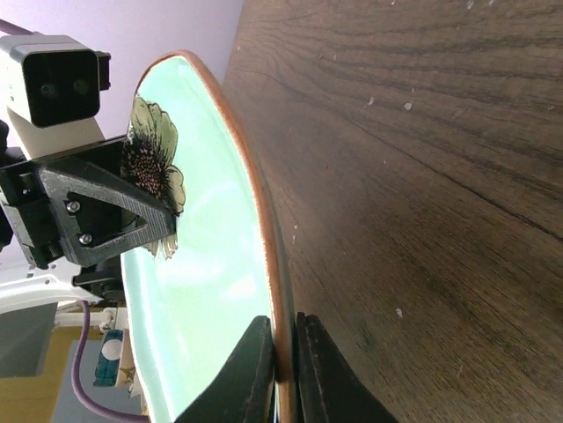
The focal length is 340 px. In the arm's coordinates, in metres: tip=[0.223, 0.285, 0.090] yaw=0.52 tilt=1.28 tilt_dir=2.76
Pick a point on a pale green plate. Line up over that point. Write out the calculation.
Pale green plate: pixel (206, 297)
Spot straight below the gripper: (473, 343)
Offset right in the image ≈ -0.062 m
Offset up in the image ≈ 0.020 m
Image right, in the arm's axes = (cos(yaw), sin(yaw)) = (cos(0.52), sin(0.52)) = (0.868, 0.497)
Image up, in the arm's axes = (-sin(yaw), cos(yaw)) = (-0.497, 0.868)
Move = offset right * image right + offset up * image up = -0.062 * (0.868, 0.497) + 0.020 * (-0.497, 0.868) = (-0.064, -0.013) m
Goal = tip + move = (0.223, 0.285) + (-0.064, -0.013) = (0.159, 0.272) m
Distance to move = sqrt((-0.064)^2 + (-0.013)^2) = 0.065 m
Already lined up (within 0.02 m)? 0.065 >= 0.02, so no
